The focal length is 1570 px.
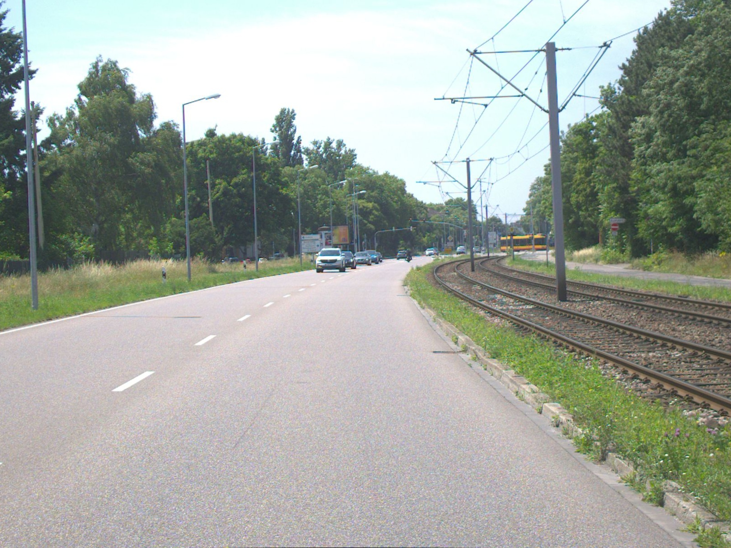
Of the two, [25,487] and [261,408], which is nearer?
[25,487]

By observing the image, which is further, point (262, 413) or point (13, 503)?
point (262, 413)

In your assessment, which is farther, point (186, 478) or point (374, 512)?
point (186, 478)

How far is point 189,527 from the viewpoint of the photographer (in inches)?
347

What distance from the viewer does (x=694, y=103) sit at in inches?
3142

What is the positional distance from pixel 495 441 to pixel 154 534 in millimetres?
5192

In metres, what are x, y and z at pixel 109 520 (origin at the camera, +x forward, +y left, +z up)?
(9.05, 1.48, -1.42)

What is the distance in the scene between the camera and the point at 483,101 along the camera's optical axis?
148 ft

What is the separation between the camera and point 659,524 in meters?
9.12

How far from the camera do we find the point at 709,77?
79234 millimetres

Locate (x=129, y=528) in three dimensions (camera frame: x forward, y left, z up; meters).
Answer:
(8.85, 1.33, -1.43)

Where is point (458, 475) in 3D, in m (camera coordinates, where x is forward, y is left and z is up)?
(11.17, -0.66, -1.43)

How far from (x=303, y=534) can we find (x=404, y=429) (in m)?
5.46

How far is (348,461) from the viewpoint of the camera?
11843 millimetres

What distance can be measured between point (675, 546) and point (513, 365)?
12533 millimetres

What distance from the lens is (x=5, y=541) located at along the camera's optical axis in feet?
27.8

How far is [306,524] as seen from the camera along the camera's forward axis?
8.94 m

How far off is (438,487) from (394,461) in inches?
59.9

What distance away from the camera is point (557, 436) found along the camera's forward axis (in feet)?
45.0

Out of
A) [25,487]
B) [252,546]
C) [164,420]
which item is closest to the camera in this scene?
[252,546]

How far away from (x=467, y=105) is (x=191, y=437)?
3237 cm

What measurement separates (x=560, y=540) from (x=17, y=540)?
2954mm

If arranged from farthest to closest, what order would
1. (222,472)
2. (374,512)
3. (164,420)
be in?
(164,420), (222,472), (374,512)
